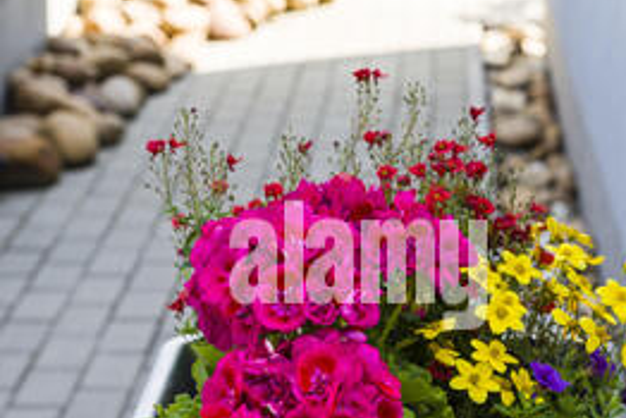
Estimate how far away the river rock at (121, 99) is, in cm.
744.5
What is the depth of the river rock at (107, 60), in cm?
774.6
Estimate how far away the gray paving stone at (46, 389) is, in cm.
460.5
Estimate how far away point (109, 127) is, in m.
7.043
